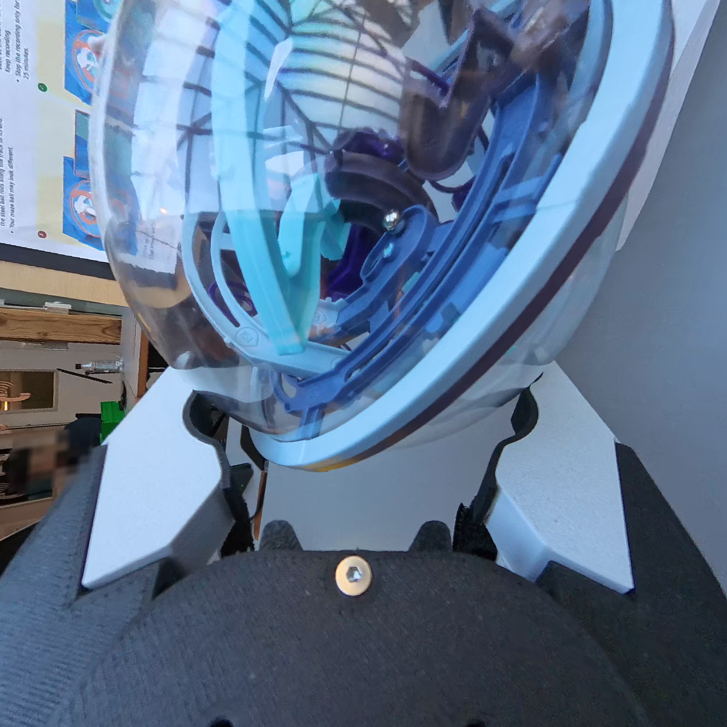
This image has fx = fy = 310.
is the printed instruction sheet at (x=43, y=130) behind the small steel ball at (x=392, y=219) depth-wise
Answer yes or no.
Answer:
Yes.
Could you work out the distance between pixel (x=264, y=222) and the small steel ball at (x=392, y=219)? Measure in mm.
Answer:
roughly 27 mm
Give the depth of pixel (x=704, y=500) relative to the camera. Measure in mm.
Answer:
I'd say 147 mm.
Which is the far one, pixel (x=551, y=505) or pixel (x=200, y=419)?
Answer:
Pixel (x=200, y=419) sits farther back.
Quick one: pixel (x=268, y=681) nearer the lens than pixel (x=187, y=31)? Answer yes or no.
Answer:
Yes.
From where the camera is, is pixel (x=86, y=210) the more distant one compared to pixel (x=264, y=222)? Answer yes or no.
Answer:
Yes.
